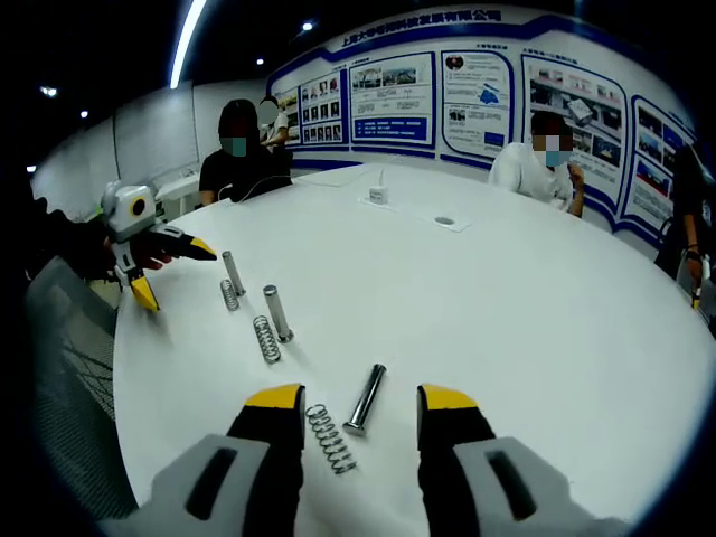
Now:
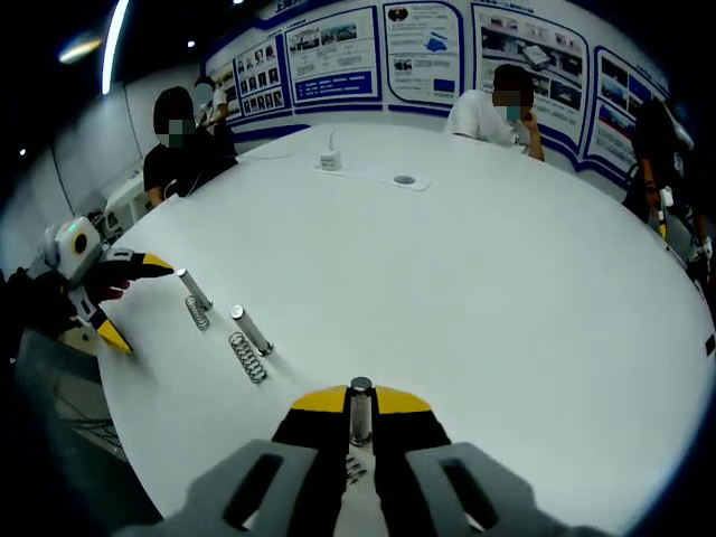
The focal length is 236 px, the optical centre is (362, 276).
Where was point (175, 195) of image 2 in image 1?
[228, 199]
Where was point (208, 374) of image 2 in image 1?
[224, 347]
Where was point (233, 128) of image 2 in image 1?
[292, 152]
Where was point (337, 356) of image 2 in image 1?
[351, 354]
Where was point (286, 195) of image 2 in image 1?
[333, 217]
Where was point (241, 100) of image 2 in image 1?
[301, 127]
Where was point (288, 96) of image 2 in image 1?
[346, 132]
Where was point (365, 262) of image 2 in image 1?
[395, 282]
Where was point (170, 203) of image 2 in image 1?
[222, 205]
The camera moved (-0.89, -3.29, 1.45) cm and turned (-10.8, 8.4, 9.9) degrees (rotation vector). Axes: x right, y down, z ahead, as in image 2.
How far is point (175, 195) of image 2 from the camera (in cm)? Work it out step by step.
In image 1: (228, 199)
Lens distortion: too large to triangulate
Depth ~ 55.3 cm
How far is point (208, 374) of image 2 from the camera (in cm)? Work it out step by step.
In image 1: (224, 347)
Lens distortion: too large to triangulate
Depth ~ 17.1 cm
